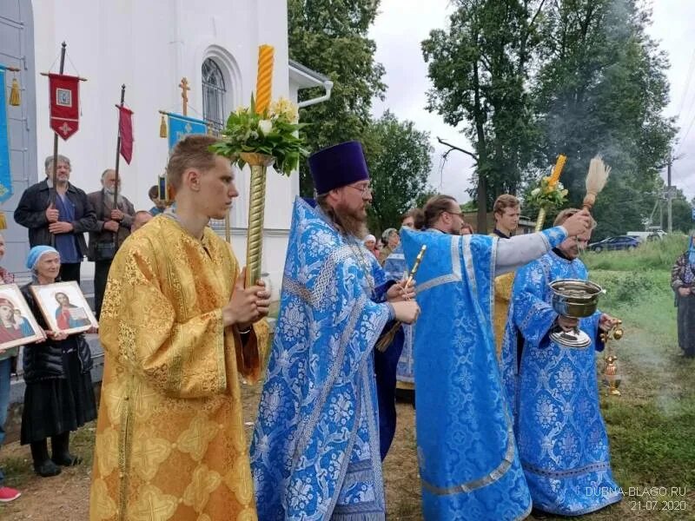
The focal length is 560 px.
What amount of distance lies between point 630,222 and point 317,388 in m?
6.10

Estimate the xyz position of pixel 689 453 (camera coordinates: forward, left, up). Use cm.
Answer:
(468, -285, -161)

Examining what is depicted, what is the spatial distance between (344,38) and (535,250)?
21552 millimetres

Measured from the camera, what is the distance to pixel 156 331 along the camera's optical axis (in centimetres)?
201

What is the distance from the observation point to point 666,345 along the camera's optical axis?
279 inches

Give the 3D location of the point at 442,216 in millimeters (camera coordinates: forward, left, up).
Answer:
(4262, -722, 333)

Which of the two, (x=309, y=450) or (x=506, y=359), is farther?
(x=506, y=359)

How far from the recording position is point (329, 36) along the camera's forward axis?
23.6 m

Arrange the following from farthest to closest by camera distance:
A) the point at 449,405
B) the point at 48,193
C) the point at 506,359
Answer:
the point at 48,193 → the point at 506,359 → the point at 449,405

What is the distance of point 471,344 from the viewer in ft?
10.1

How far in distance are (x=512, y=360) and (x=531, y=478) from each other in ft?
2.52

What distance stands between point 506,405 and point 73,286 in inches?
138

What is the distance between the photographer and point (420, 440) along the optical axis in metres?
3.20

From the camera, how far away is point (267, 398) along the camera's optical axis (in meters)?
2.70

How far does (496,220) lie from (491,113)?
19.3 m

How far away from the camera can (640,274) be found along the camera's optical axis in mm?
7008

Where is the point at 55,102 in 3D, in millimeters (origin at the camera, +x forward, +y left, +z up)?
(6332, 3295, 1787)

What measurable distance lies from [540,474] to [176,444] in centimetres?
256

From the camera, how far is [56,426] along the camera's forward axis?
4.37 meters

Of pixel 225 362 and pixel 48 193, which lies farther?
pixel 48 193

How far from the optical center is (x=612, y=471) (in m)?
4.45

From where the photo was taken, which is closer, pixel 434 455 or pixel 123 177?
pixel 434 455

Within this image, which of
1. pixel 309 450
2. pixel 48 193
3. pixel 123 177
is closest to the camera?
pixel 309 450
